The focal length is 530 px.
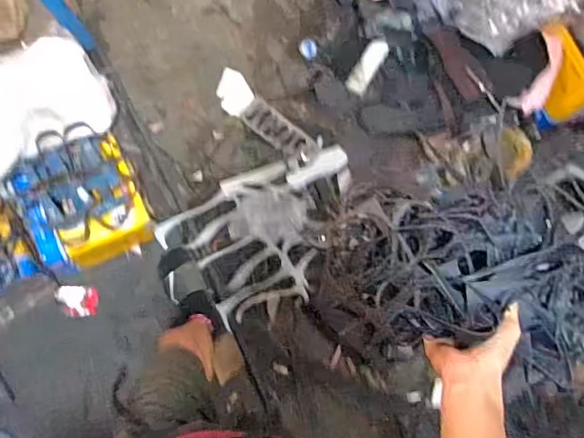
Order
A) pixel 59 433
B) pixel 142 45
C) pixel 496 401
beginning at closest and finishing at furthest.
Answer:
1. pixel 496 401
2. pixel 59 433
3. pixel 142 45

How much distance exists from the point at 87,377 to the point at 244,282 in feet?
1.571

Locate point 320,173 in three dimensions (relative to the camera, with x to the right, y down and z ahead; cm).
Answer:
(7.4, -12.7, 151.3)

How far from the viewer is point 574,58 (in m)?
1.458

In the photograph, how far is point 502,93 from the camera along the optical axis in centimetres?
154.8

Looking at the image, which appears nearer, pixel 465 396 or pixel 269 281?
pixel 465 396

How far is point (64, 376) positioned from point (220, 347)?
0.409 meters

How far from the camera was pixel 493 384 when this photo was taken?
558 mm

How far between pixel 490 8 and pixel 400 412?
1104 mm

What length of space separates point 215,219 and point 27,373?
62.4 centimetres

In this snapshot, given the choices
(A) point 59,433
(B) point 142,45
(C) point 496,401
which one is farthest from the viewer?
(B) point 142,45

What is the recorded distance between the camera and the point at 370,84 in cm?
160.4

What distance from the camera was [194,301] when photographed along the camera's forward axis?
1.308 meters

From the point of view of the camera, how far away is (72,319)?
132.0 cm

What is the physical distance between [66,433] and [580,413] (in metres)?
1.283

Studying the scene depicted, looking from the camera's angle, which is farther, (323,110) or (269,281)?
(323,110)

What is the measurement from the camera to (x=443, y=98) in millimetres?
1580

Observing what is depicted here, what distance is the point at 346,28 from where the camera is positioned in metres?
1.614

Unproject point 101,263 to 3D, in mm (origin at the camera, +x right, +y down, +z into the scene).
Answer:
(-497, 118, 1329)

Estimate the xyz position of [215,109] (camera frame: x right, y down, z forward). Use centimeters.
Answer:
(-22.6, -31.4, 152.6)

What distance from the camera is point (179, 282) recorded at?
129.3 cm

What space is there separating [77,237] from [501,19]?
4.040ft

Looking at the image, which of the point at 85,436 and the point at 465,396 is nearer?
the point at 465,396
